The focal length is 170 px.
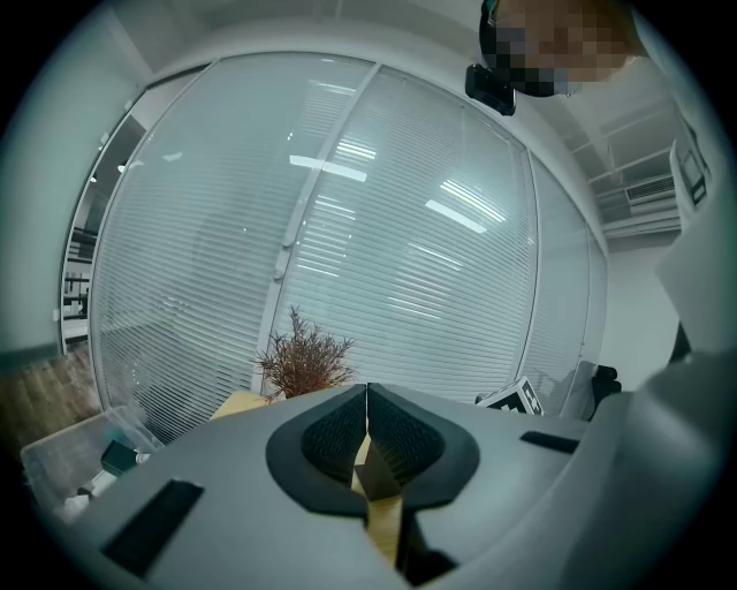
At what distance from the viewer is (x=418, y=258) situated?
1.874 feet

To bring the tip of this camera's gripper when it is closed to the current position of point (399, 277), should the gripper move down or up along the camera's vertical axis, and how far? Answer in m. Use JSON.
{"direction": "up", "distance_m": 0.114}

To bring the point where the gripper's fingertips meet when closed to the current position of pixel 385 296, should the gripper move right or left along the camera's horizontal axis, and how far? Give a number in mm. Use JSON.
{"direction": "right", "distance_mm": 41}

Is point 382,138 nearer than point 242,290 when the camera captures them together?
No

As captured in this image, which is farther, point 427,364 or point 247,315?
point 427,364

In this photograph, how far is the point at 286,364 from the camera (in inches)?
13.31

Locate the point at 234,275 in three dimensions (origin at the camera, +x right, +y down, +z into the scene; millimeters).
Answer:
(-407, -60, 444)

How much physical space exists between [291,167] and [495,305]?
0.934m

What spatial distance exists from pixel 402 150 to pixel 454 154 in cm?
26.8

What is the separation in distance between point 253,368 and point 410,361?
507mm

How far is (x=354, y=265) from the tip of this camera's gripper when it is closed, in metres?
0.448

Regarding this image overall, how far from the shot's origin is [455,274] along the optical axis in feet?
1.969

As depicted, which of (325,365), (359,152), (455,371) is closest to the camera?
(325,365)

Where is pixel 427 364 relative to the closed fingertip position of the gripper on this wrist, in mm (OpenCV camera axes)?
(199, 193, 470)

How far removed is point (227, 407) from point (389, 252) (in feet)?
2.164

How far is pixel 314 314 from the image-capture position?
506mm

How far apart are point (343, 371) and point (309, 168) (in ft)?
2.208

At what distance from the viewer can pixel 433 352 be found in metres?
0.584

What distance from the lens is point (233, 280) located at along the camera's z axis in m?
0.444

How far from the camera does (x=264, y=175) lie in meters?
0.453

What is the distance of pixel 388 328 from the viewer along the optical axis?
554 millimetres

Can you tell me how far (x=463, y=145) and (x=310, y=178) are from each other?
0.756 meters

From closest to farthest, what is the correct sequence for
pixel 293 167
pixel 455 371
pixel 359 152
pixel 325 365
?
pixel 325 365
pixel 293 167
pixel 359 152
pixel 455 371

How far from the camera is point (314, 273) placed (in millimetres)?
505

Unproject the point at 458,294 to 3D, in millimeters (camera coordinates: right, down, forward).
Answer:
(330, -5, 603)

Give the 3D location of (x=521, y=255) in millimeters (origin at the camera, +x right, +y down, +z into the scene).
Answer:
(739, -198, 681)
